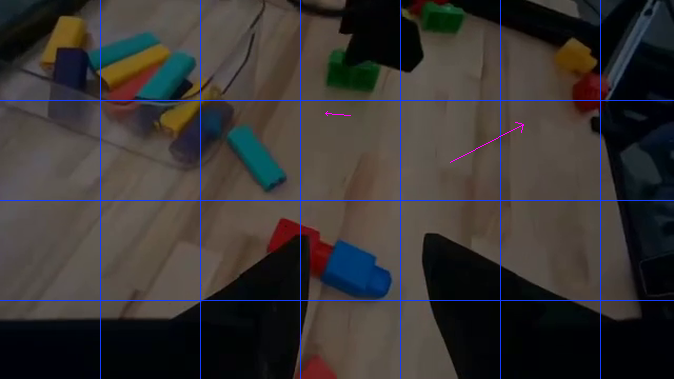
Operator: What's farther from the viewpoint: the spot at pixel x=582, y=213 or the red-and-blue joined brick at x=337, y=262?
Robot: The spot at pixel x=582, y=213
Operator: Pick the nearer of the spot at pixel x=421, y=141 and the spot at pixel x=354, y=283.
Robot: The spot at pixel x=354, y=283
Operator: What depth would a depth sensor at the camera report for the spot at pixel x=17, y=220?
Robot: 28.4cm
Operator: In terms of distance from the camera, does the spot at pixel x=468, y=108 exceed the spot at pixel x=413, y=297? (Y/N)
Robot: Y
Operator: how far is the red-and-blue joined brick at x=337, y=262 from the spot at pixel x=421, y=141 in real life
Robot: 20.6cm
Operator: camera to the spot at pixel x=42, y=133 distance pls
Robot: 32.6cm
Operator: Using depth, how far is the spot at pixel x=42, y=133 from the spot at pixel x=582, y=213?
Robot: 59.9cm
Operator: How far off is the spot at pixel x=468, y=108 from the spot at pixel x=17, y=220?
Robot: 50.2cm
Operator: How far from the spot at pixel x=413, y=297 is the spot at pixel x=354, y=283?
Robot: 7.1cm
